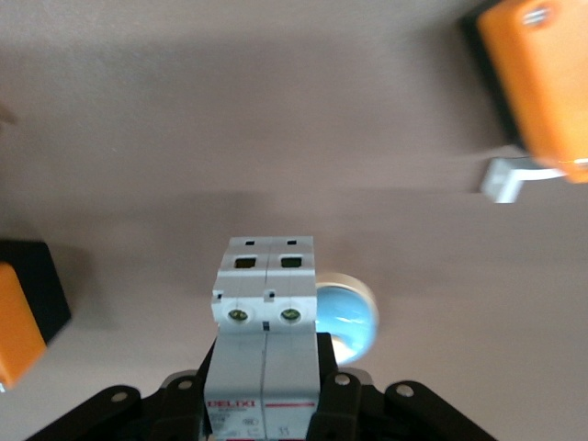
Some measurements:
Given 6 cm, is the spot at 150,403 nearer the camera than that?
No.
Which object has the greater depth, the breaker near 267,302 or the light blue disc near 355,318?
The light blue disc.
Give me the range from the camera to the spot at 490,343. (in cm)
26.5 cm.
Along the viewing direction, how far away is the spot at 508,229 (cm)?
22.3 cm.
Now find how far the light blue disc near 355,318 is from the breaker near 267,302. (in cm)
11.8 cm.
